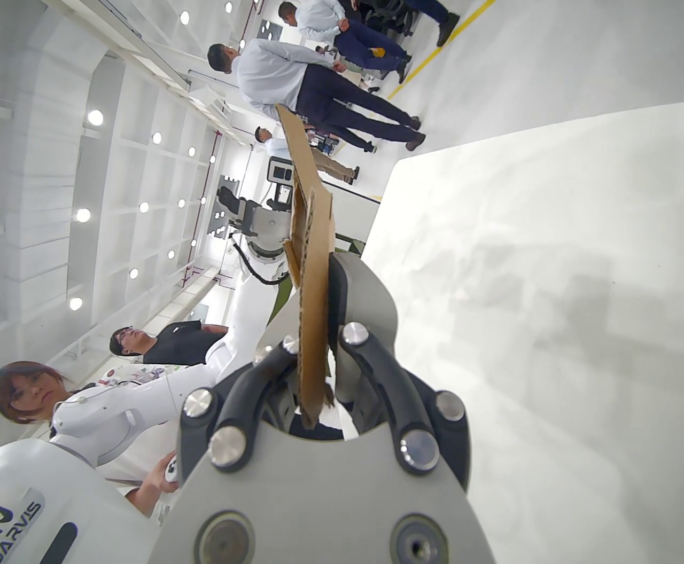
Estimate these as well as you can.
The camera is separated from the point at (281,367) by 3.0 in.
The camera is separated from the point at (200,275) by 245.8 in.
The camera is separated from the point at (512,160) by 11.4 in.
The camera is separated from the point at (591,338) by 6.7 in.
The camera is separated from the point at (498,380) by 9.2 in.
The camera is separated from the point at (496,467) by 8.2 in.
